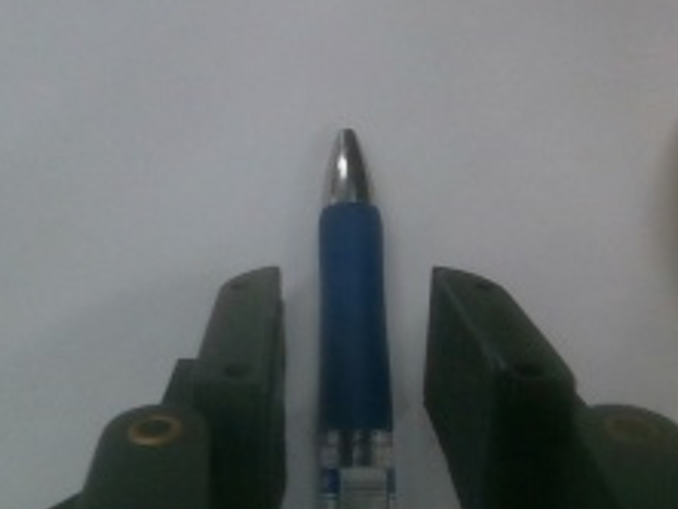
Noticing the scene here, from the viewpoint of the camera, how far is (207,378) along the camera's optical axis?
0.072m

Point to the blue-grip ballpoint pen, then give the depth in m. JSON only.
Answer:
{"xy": [354, 314], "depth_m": 0.093}

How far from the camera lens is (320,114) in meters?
0.130

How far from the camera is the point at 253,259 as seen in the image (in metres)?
0.119

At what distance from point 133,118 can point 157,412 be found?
7.2cm

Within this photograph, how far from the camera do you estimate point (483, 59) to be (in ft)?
0.460

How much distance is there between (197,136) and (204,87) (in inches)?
0.43

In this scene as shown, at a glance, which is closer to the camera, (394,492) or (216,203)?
(394,492)

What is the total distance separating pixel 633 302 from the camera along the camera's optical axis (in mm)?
126

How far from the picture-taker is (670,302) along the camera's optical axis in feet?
0.416

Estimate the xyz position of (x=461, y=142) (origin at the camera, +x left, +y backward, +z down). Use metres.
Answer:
(-0.024, -0.133, -0.022)

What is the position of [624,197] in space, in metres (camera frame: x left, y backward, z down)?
(-0.055, -0.133, -0.011)

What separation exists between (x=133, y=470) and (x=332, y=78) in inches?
3.66

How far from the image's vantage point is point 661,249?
13.0 centimetres

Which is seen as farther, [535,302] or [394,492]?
[535,302]

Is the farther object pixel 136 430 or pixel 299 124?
pixel 299 124

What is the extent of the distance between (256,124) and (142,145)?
0.86 inches

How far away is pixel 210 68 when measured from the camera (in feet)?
0.429
